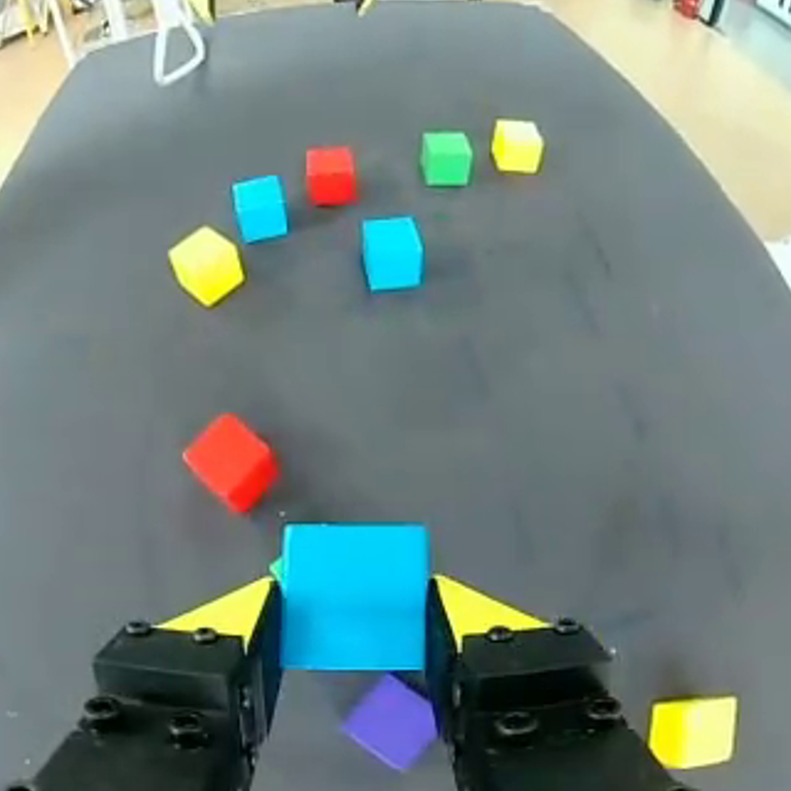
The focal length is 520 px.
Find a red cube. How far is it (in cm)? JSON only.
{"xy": [228, 463], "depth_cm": 22.1}
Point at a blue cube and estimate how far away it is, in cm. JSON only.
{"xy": [352, 592], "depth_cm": 9.4}
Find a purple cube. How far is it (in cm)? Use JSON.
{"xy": [386, 723], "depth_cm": 16.7}
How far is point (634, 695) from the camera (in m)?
0.19
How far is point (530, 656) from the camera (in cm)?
6.8
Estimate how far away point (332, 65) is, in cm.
46.6
